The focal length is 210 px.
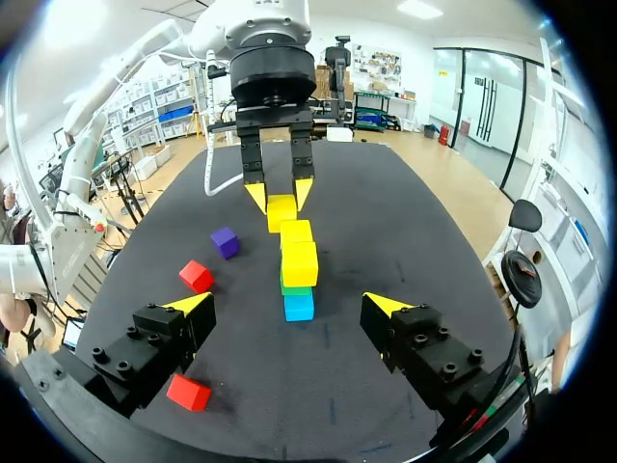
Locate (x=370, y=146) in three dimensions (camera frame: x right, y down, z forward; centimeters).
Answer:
(25.8, -26.8, 62.9)

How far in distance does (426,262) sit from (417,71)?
16.858ft

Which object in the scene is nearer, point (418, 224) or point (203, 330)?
point (203, 330)

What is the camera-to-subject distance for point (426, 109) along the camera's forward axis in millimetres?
3537

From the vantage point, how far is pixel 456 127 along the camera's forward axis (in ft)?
9.379

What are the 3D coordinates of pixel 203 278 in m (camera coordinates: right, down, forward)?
(-0.116, 0.069, 0.236)

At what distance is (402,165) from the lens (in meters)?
0.518

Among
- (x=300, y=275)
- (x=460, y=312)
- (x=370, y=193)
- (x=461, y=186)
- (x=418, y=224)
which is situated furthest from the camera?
(x=461, y=186)

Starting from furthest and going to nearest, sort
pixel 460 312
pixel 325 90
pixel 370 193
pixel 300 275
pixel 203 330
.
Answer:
pixel 325 90 → pixel 370 193 → pixel 460 312 → pixel 300 275 → pixel 203 330

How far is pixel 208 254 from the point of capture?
11.57 inches

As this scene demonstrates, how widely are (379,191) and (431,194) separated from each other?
14.3 centimetres

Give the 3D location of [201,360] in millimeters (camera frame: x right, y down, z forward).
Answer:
(-103, 150, 171)

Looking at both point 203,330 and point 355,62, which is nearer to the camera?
point 203,330

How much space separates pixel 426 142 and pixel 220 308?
438.6 cm

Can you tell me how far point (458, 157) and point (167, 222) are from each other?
4261 millimetres

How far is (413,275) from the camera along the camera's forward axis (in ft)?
0.817

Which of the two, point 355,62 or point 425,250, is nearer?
point 425,250

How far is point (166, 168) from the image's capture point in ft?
8.292

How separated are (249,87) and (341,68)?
237.1 cm

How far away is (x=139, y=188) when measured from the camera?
2106mm

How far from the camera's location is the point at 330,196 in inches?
15.76

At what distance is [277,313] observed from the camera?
0.729ft

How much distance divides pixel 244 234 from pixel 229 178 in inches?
8.28
